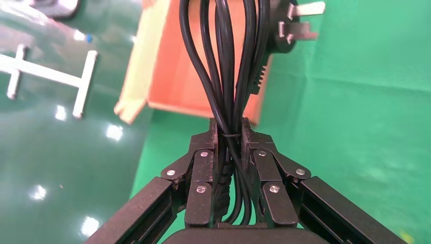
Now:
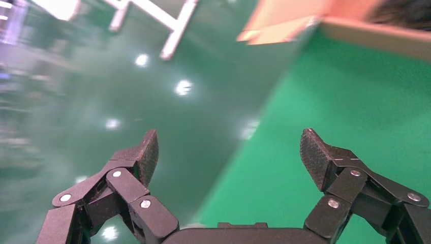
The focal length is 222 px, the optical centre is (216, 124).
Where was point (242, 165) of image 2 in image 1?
hidden
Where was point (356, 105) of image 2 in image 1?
hidden
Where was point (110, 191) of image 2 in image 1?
on the gripper
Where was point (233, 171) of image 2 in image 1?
hidden
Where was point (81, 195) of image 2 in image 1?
on the gripper
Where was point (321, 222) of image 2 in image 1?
on the gripper
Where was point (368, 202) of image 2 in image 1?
on the gripper
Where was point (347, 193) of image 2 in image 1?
on the gripper
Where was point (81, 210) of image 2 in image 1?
on the gripper
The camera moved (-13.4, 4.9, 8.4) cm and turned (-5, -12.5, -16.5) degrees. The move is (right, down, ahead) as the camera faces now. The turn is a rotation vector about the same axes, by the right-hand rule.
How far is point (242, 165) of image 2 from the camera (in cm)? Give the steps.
In image 1: hidden, so can't triangulate
Depth by eye ≈ 36.2 cm
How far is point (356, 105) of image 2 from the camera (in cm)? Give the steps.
In image 1: hidden, so can't triangulate
Depth by eye ≈ 28.4 cm
